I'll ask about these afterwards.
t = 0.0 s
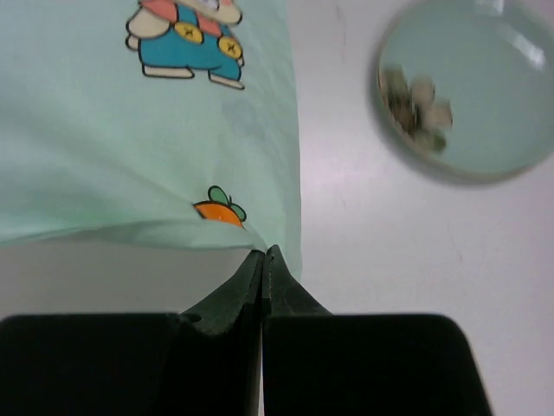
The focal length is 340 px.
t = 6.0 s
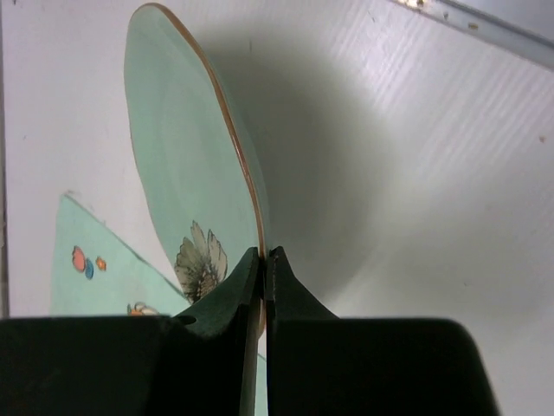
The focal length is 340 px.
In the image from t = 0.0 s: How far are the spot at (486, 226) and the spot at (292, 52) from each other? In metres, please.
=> The distance from the spot at (486, 226) to the spot at (292, 52) is 0.245 m.
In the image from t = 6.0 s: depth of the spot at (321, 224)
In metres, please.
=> The distance between the lens and the spot at (321, 224) is 0.226 m.
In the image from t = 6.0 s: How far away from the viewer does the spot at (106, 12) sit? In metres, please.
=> The distance between the lens and the spot at (106, 12) is 0.264 m.
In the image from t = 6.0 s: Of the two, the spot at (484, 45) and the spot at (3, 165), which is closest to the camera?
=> Comparing the spot at (484, 45) with the spot at (3, 165), the nearer to the camera is the spot at (484, 45).
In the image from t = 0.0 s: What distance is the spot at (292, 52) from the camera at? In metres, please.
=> By my estimate, the spot at (292, 52) is 0.319 m from the camera.
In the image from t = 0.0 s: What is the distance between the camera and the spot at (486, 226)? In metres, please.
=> The camera is separated from the spot at (486, 226) by 0.320 m.
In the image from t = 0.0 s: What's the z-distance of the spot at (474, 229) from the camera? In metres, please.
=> The range from the camera to the spot at (474, 229) is 0.318 m.
